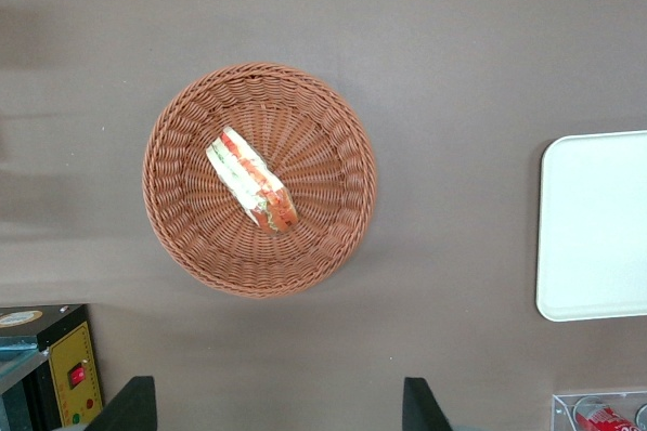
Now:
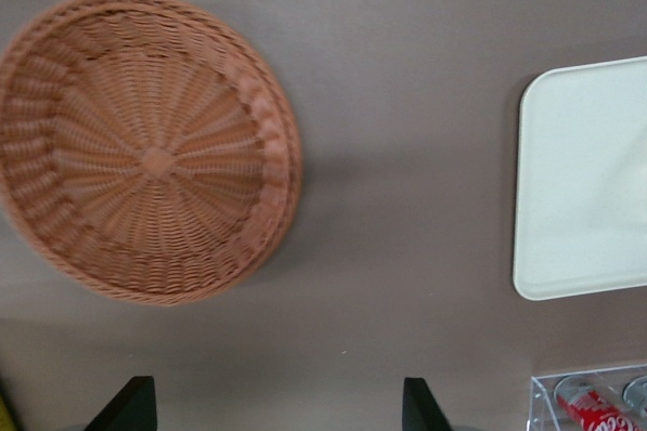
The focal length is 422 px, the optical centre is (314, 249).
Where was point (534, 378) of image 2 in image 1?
[556, 396]
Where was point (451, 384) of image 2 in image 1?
[482, 396]
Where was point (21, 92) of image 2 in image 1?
[175, 126]
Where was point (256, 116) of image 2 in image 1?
[341, 156]
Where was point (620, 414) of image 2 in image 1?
[633, 425]
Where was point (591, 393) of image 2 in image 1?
[606, 409]
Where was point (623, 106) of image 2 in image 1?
[623, 167]
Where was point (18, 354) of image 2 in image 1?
[117, 339]
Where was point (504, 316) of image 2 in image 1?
[529, 335]
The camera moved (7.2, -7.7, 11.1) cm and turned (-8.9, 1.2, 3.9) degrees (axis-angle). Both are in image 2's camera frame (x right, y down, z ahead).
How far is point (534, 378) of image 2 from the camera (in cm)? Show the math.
Match in image 1: (556, 396)
Lens distortion: small
With the camera's turn undone = (556, 396) rotated by (8.9, -1.2, -3.9) degrees = (542, 309)
Disparity in y = 309 - 378 = -69 px
Pixels from centre = 309 - 249 = 60 px
Depth = (focal length · move down - pixels from centre · move ahead) / disparity = (422 · (-7.7) - 60 · 11.1) / (-69) = (-3249.4 - 666) / (-69) = -3915.4 / (-69) = 56.7 cm
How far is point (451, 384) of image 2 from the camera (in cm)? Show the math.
Match in image 1: (482, 396)
Lens distortion: small
With the camera's turn undone = (482, 396) rotated by (8.9, -1.2, -3.9) degrees = (473, 314)
Disparity in y = 314 - 384 = -70 px
Pixels from centre = 314 - 249 = 65 px
Depth = (focal length · move down - pixels from centre · move ahead) / disparity = (422 · (-7.7) - 65 · 11.1) / (-70) = (-3249.4 - 721.5) / (-70) = -3970.9 / (-70) = 56.7 cm
